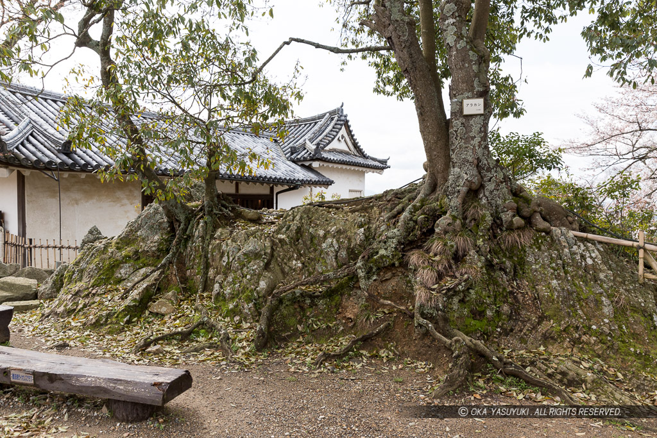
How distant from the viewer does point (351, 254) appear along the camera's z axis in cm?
667

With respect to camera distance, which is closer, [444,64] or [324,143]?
[444,64]

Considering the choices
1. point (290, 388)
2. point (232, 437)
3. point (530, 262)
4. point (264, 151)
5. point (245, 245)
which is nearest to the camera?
point (232, 437)

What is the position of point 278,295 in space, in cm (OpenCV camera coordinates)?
(-78, 118, 636)

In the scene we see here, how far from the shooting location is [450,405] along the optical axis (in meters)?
4.39

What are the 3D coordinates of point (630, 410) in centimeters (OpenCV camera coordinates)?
(313, 199, 425)

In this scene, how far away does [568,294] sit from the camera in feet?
17.7

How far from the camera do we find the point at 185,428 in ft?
13.3

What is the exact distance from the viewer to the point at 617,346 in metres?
4.99

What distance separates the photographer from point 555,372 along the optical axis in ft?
15.4

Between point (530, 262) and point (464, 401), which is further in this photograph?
point (530, 262)

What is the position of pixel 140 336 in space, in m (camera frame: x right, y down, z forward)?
(-3.04, 1.90, 6.62)

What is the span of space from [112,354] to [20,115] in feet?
31.4

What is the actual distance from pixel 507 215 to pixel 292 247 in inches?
140

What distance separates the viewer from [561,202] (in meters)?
7.59

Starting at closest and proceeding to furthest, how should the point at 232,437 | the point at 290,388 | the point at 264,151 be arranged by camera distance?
the point at 232,437, the point at 290,388, the point at 264,151

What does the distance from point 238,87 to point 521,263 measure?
4.98 m

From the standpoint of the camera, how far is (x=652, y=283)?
5.85 metres

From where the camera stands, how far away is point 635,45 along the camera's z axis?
18.2ft

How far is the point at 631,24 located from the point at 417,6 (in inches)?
151

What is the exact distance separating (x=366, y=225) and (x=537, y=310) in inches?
111

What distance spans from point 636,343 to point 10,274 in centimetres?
1285

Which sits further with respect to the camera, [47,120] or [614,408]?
[47,120]
